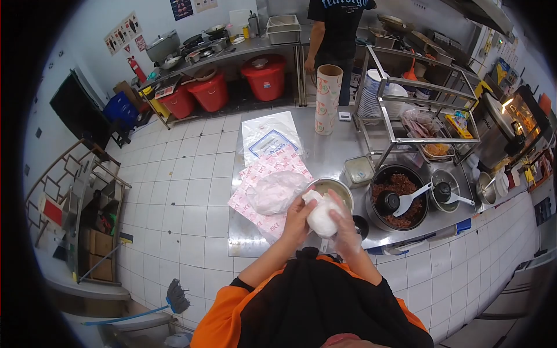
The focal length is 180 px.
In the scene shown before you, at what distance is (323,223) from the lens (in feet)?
1.24

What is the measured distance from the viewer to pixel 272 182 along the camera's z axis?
0.67 m

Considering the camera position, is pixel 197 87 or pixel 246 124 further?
pixel 197 87

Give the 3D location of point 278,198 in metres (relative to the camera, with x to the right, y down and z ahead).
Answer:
(-0.065, 0.097, 0.652)

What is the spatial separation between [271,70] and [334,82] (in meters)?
1.40

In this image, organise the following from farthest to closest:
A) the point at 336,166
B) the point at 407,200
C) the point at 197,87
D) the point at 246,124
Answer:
the point at 197,87
the point at 336,166
the point at 246,124
the point at 407,200

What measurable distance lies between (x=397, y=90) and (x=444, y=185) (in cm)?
47.4

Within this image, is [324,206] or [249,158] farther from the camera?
[249,158]

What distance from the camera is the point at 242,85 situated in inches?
72.26

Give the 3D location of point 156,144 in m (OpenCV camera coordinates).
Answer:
(-2.080, -0.425, 2.020)

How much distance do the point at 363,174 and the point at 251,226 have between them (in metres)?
0.45

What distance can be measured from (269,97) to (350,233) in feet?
6.33

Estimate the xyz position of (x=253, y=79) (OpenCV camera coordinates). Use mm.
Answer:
(-460, -1008, 1708)

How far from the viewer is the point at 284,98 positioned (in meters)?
2.14

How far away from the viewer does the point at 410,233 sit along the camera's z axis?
1.846 ft

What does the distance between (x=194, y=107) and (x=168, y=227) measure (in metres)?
1.49

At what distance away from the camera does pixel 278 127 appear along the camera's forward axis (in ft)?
2.67

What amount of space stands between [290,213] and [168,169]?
7.002 ft

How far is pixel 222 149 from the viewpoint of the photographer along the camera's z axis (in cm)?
184.8

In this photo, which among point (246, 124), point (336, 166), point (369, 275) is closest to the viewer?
point (369, 275)

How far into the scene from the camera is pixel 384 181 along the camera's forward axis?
65.5 cm

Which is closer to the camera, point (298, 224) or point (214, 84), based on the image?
point (298, 224)

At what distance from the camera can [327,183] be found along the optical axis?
0.65m
